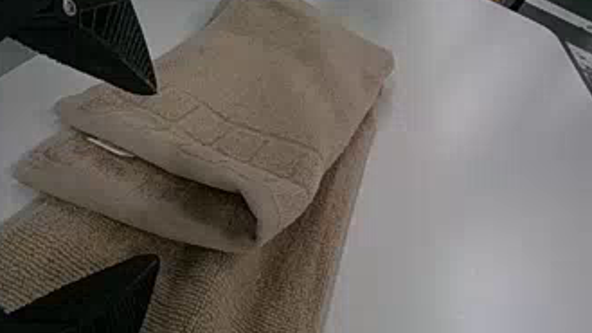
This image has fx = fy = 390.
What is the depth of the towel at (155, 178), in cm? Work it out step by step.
Real span ~ 18.6 cm
Edge pixels: (39, 148), (346, 229)
Apparent span = sqrt((346 - 39)**2 + (229 - 148)**2) = 318 px
Depth = focal length * real span / apparent span = 390 * 18.6 / 318 = 22.8 cm
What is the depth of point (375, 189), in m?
0.300
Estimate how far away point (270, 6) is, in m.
0.369
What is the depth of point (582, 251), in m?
0.338
